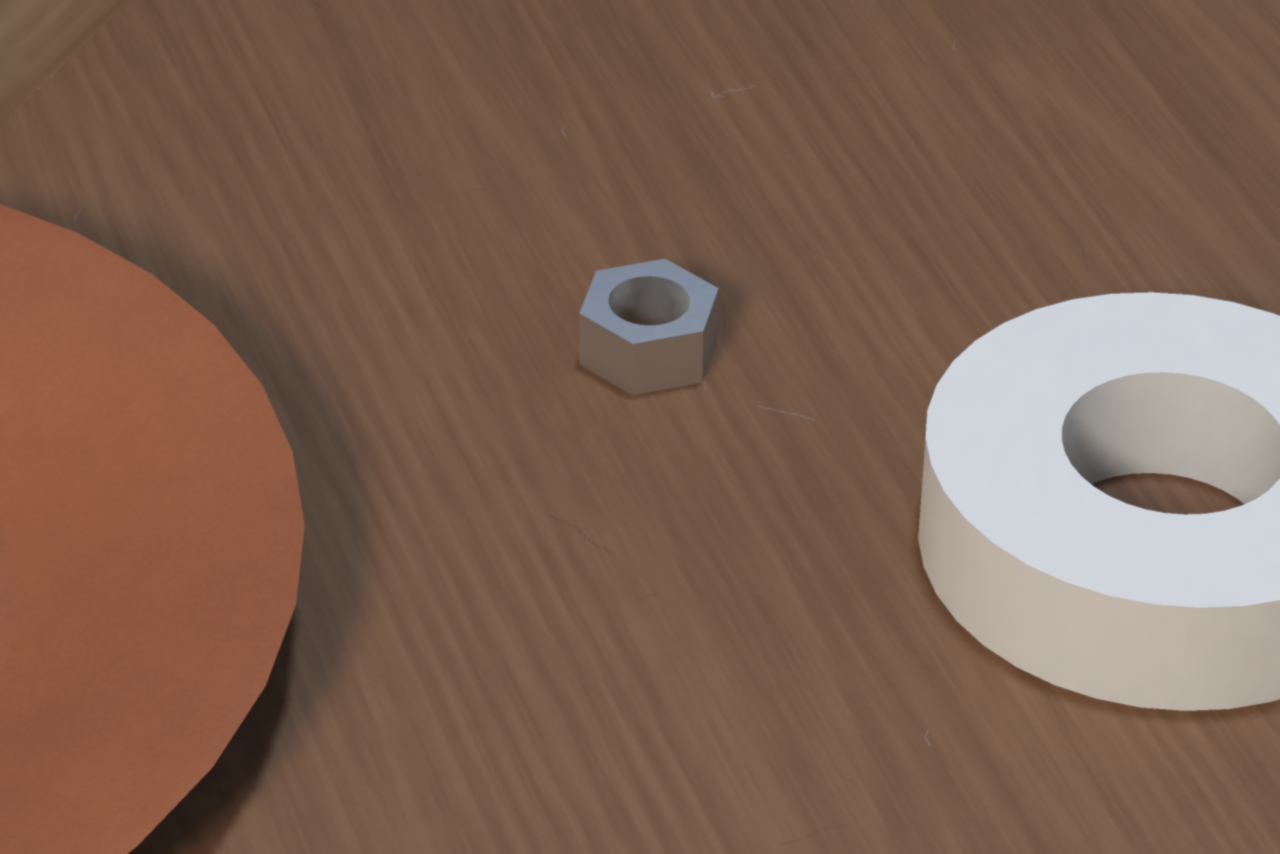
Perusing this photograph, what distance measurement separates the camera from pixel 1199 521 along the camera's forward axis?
0.502 meters

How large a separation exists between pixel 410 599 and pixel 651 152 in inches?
4.60

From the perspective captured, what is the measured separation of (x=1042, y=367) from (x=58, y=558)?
14.4 cm

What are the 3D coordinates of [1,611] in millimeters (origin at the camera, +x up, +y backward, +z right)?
(-26, -508, -89)

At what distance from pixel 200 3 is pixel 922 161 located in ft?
0.435

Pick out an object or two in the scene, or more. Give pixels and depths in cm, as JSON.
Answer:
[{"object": "nut", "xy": [648, 326], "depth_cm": 55.0}]

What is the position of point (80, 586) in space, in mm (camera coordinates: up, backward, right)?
(-22, -507, -78)

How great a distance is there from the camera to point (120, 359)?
0.537 metres

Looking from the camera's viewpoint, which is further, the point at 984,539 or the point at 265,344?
the point at 265,344

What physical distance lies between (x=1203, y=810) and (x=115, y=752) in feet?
0.473

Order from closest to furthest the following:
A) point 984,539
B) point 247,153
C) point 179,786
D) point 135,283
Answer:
point 179,786 → point 984,539 → point 135,283 → point 247,153

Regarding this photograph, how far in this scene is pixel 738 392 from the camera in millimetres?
554

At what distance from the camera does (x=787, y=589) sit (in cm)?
51.9

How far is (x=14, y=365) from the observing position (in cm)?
54.1

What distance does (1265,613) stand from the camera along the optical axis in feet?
1.610

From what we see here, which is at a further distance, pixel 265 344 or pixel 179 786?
pixel 265 344

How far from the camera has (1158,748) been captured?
0.495 metres

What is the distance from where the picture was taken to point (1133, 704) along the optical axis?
1.643 feet
